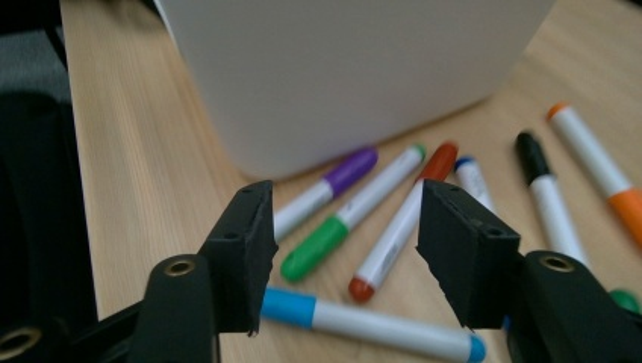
- the blue-capped marker at (364, 322) depth: 17.0 cm
- point (168, 155) depth from viewpoint: 24.5 cm
- point (336, 67) depth: 16.7 cm
